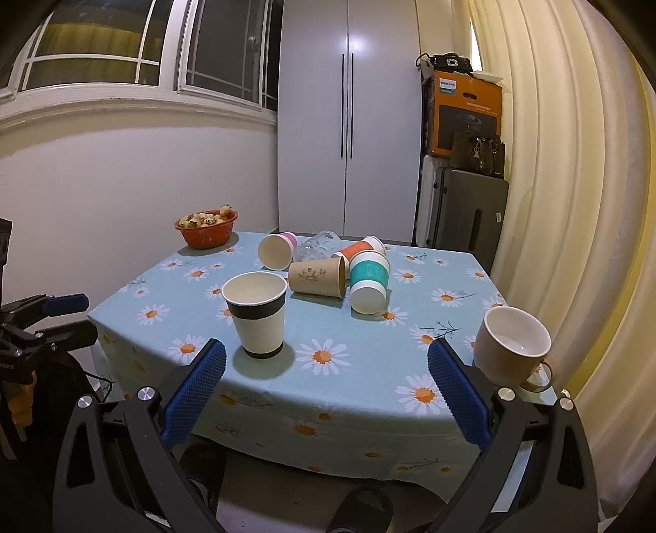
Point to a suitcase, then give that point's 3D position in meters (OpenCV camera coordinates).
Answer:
(468, 213), at (0.721, -0.296, 1.097)

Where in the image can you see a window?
(123, 49)

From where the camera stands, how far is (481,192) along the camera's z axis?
1.033 m

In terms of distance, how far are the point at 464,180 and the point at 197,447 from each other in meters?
1.460

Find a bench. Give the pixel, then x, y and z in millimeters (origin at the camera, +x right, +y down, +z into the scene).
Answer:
(459, 263), at (336, -24, 563)

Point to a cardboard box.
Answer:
(468, 111)

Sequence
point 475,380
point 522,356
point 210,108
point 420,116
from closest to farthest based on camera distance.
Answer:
point 475,380 → point 522,356 → point 210,108 → point 420,116

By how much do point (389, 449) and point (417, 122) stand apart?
173.7cm

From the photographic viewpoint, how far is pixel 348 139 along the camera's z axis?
1.529 metres

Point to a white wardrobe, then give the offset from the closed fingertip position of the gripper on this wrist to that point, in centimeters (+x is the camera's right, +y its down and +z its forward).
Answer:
(349, 119), offset (16.3, -106.5, 133.6)

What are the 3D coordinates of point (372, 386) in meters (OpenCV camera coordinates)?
(0.053, 0.127, 0.259)

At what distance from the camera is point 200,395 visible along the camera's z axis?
0.266 feet

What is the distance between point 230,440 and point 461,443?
0.370 m

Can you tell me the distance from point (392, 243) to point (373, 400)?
164.8 centimetres

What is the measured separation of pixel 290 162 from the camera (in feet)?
5.514

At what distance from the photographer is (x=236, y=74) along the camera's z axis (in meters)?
1.067

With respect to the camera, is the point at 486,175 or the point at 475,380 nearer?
the point at 475,380

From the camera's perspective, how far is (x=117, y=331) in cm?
30.5

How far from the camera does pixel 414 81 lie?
1237 mm

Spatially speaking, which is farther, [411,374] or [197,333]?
[197,333]

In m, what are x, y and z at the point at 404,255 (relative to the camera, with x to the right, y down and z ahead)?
(0.196, -0.043, 0.595)

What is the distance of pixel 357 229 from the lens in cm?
180.2
